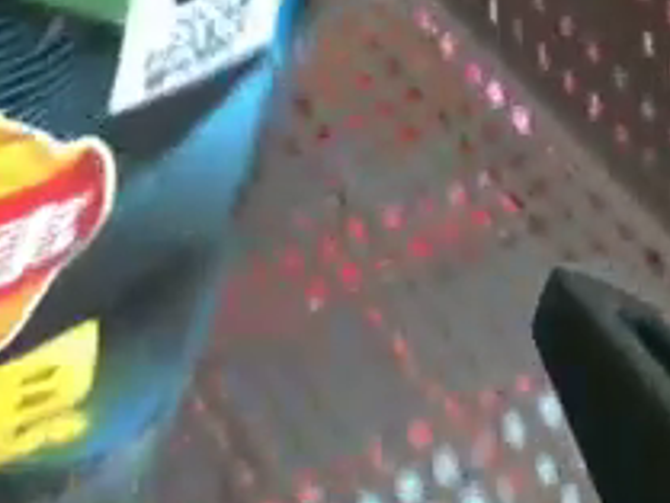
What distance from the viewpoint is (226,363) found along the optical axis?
29.9cm

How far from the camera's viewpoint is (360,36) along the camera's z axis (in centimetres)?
36.0

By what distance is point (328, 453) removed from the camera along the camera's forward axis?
0.293 m

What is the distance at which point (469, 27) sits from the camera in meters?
0.372

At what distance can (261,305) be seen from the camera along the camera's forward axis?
30.9cm

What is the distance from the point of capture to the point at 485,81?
1.182 feet
